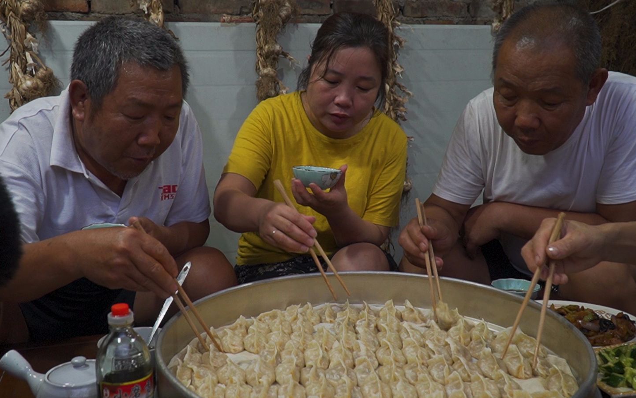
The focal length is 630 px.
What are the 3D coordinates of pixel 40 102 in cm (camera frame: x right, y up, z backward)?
(-92, 32, -211)

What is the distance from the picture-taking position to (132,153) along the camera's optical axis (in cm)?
192

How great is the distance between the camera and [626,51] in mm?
3347

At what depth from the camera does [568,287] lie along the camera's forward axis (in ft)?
7.04

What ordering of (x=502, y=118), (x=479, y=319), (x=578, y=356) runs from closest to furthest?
(x=578, y=356) < (x=479, y=319) < (x=502, y=118)

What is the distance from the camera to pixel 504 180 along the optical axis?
96.9 inches

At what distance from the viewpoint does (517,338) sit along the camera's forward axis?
4.98ft

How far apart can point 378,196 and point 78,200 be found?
1.21m

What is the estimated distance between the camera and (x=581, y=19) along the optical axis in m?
2.01

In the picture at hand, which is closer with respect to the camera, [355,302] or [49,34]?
[355,302]

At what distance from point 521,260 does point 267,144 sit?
1.13 metres

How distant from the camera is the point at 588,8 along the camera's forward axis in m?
3.55

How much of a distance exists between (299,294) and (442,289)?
15.7 inches

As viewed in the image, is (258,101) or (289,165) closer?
(289,165)

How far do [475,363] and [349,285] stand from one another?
18.3 inches

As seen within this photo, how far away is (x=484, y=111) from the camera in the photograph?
8.17ft

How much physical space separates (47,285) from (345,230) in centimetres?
112

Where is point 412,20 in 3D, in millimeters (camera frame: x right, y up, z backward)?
(561, 1050, -3717)

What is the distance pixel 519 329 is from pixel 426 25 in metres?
2.44

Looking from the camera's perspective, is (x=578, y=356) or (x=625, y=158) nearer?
(x=578, y=356)

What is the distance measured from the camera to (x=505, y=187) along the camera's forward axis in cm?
246

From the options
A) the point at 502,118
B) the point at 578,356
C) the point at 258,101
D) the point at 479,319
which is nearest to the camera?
the point at 578,356

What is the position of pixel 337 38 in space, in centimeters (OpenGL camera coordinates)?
(8, 61, -242)
